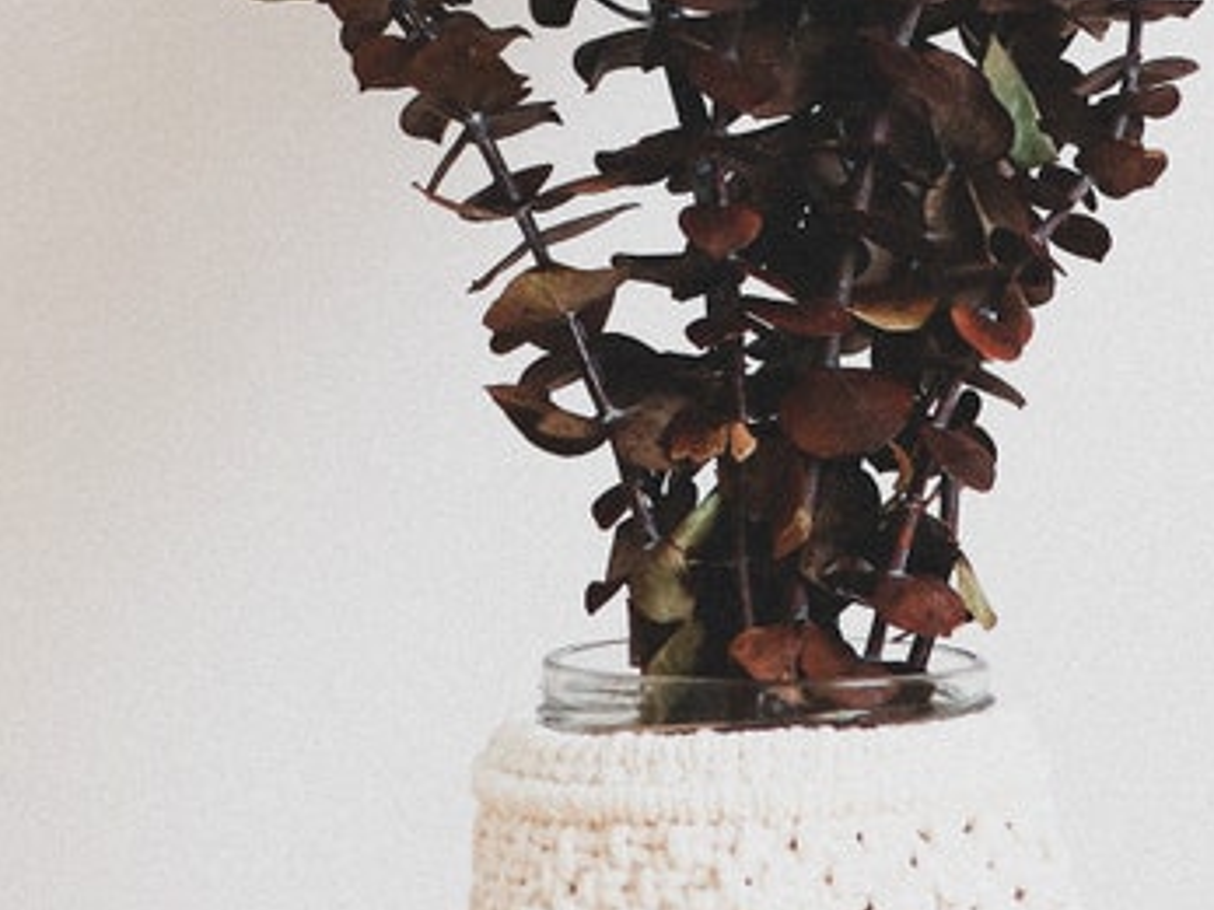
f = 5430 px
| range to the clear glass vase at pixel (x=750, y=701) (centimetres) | 94.0 |
